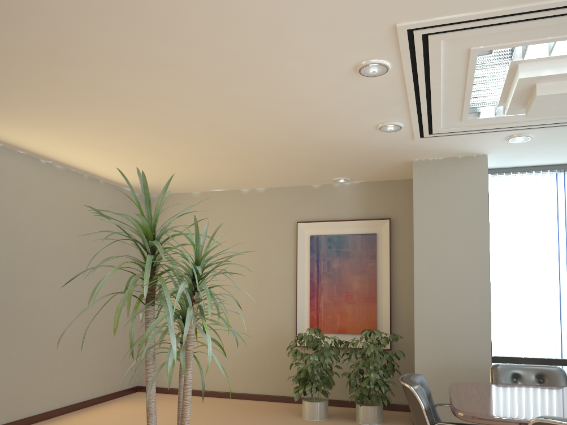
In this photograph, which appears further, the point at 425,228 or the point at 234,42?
the point at 425,228

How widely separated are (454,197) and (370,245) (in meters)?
1.44

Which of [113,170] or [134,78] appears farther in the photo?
[113,170]

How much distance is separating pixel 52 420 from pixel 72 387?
53cm

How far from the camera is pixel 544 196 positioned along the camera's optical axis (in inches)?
237

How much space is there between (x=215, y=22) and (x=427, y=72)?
153 cm

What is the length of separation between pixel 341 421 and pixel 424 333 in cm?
145

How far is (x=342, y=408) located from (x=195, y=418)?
1.92m

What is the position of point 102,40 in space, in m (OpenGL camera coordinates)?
(-1.13, 1.06, -3.23)

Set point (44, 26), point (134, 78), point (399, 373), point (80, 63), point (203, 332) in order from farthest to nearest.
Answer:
point (399, 373) → point (134, 78) → point (80, 63) → point (44, 26) → point (203, 332)

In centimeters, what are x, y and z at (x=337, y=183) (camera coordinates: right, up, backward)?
(75, 39, -699)

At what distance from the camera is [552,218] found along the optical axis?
5943 mm

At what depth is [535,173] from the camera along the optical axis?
609 cm

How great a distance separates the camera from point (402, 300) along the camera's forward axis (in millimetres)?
6462

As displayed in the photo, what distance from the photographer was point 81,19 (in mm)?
2999

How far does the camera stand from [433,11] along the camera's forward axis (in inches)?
114

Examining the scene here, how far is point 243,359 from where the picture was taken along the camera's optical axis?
697cm

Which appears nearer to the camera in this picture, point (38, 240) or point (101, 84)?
point (101, 84)

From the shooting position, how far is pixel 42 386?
562cm

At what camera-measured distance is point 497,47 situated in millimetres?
3250

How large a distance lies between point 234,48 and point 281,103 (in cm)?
95

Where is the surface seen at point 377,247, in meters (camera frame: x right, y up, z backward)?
(1.26, -0.47, -6.65)

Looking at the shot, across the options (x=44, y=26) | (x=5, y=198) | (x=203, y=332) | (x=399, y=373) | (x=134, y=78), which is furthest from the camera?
(x=399, y=373)
